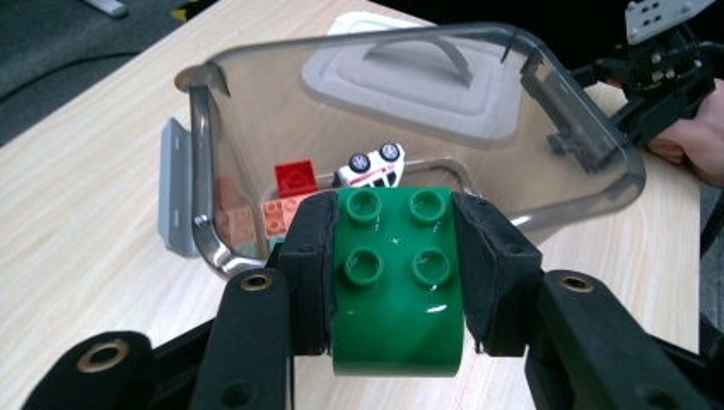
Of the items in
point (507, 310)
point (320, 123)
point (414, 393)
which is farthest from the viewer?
point (320, 123)

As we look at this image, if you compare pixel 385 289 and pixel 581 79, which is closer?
pixel 385 289

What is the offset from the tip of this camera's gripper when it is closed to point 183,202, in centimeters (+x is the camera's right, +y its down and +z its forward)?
(-10.6, -0.9, 8.6)

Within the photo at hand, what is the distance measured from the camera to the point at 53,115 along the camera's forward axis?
37.1 cm

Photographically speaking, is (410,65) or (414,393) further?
(410,65)

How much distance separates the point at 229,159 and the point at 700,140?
1.329 ft

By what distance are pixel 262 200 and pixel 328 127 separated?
0.103 m

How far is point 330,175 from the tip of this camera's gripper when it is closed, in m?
0.234

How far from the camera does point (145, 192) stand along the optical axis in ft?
1.073

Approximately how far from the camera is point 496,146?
0.363 meters

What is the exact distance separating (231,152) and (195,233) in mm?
95

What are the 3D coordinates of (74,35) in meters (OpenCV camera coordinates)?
(-1.119, -0.663, 1.431)

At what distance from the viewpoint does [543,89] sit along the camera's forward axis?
25.9 cm

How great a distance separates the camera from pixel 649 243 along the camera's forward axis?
328mm

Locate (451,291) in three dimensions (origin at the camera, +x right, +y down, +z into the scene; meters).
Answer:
(0.022, 0.021, 0.091)

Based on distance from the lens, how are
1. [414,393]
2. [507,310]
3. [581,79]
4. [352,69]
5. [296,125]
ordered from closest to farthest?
[507,310] < [414,393] < [352,69] < [296,125] < [581,79]

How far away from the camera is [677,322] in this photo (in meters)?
0.290

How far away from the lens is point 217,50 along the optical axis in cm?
43.9

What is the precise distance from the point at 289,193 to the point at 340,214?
0.202 metres

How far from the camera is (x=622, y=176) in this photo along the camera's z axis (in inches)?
7.88

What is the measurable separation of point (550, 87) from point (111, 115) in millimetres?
403

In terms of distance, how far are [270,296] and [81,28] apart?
1.909m

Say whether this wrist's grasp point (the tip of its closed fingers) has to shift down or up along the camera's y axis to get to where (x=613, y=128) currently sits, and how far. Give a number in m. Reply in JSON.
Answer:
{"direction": "up", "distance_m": 0.053}

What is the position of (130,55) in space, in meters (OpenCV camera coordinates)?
(-0.871, -0.565, 1.386)

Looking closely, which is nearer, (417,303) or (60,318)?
(417,303)

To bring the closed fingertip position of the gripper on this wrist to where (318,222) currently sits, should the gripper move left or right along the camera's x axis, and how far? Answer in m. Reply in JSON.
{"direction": "left", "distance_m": 0.020}

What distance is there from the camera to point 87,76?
131.2cm
